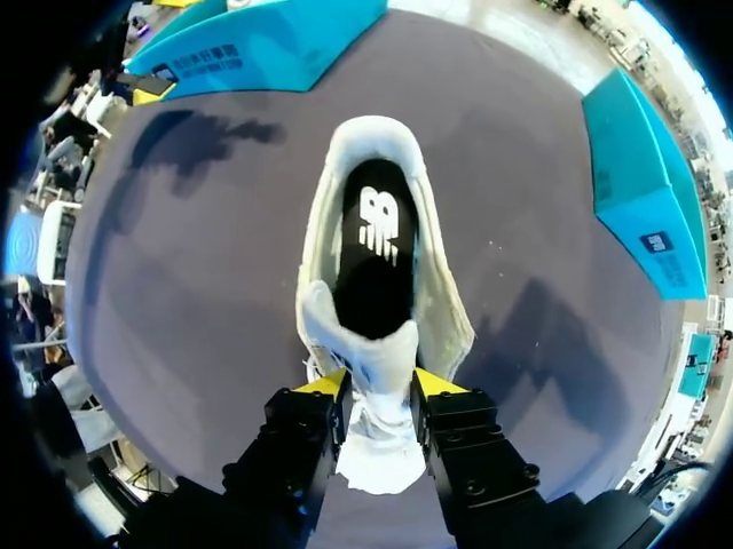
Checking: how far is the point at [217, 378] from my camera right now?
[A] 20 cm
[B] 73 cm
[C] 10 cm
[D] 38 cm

A

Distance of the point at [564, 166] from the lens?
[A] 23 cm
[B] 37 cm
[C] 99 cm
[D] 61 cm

A

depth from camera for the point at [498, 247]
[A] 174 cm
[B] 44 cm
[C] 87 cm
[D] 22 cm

D

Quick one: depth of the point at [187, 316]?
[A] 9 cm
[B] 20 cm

B

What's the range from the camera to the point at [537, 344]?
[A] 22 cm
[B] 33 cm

A

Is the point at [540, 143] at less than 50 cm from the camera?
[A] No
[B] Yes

B

